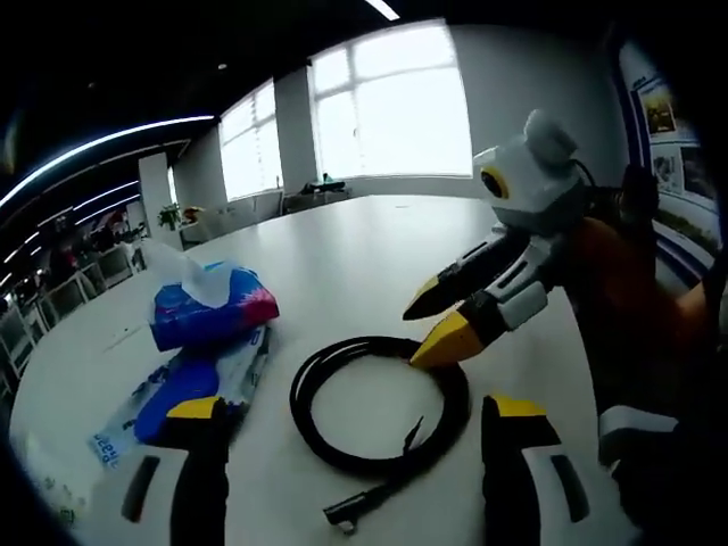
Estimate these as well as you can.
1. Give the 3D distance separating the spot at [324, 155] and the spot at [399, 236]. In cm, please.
231.1
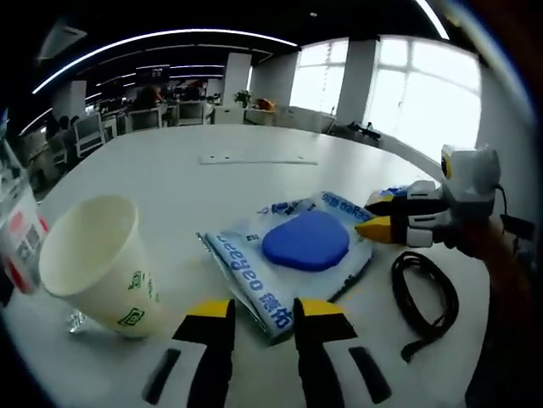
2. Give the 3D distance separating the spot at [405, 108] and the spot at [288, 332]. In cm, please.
262.9
